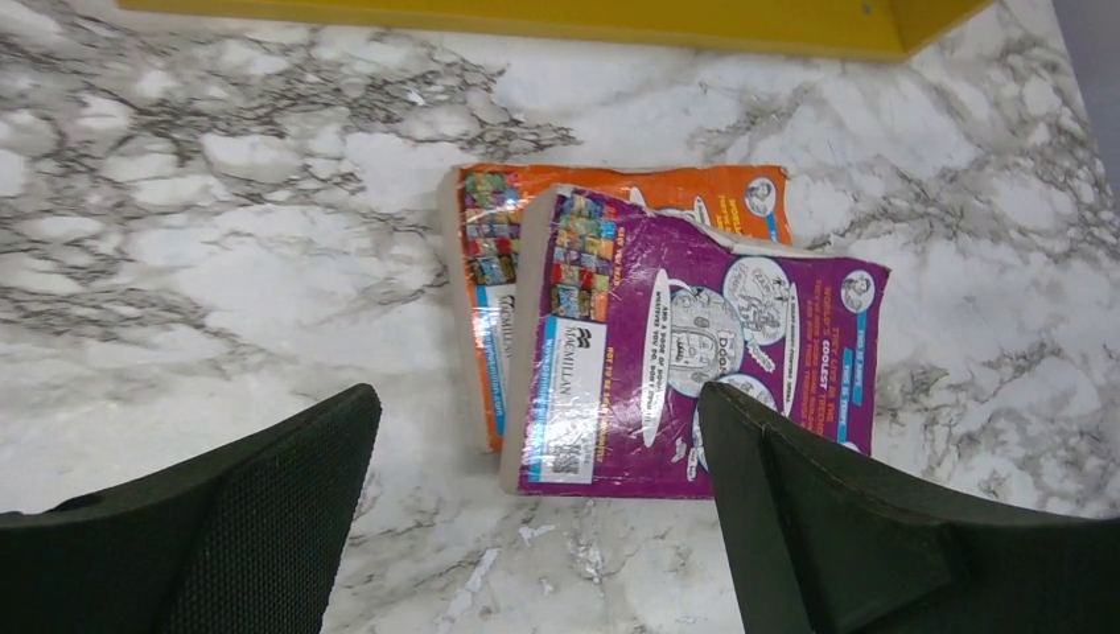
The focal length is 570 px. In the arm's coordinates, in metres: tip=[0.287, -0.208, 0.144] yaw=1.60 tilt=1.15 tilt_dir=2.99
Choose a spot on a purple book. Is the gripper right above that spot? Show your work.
Purple book: at (670, 304)
Where the gripper would land: (442, 426)
Error right in the image ≈ 0.090 m
Error up in the image ≈ 0.053 m
Image right, in the arm's axes = (cos(yaw), sin(yaw)) = (cos(1.60), sin(1.60)) = (-0.029, 1.000)
Image up, in the arm's axes = (-sin(yaw), cos(yaw)) = (-1.000, -0.029)
Move = error right · image right + error up · image up = 0.090 · (-0.029, 1.000) + 0.053 · (-1.000, -0.029) = (-0.056, 0.088) m
New position = tip + move = (0.287, -0.208) + (-0.056, 0.088) = (0.231, -0.120) m
Distance to move = √((-0.056)² + 0.088²) = 0.104 m
Lined up (within 0.02 m)? 0.104 ≥ 0.02, so no
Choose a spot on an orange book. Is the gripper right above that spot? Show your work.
Orange book: at (729, 197)
Where the gripper would land: (442, 426)
Error right in the image ≈ 0.149 m
Error up in the image ≈ 0.128 m
Image right, in the arm's axes = (cos(yaw), sin(yaw)) = (cos(1.60), sin(1.60)) = (-0.029, 1.000)
Image up, in the arm's axes = (-sin(yaw), cos(yaw)) = (-1.000, -0.029)
Move = error right · image right + error up · image up = 0.149 · (-0.029, 1.000) + 0.128 · (-1.000, -0.029) = (-0.132, 0.145) m
New position = tip + move = (0.287, -0.208) + (-0.132, 0.145) = (0.155, -0.063) m
Distance to move = √((-0.132)² + 0.145²) = 0.196 m
Lined up (within 0.02 m)? 0.196 ≥ 0.02, so no
